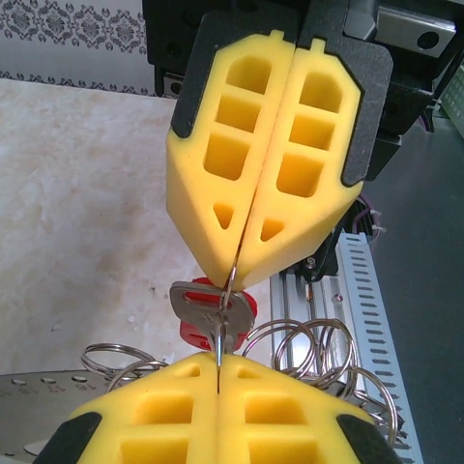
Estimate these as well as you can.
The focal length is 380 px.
- How far is it, along the gripper's heading, from the fingertips to the silver key? (in cm) Answer in JSON.
- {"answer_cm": 2}
- Gripper pointing at the silver key with under 2 centimeters of offset from its axis? Answer in JSON.
- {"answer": true}
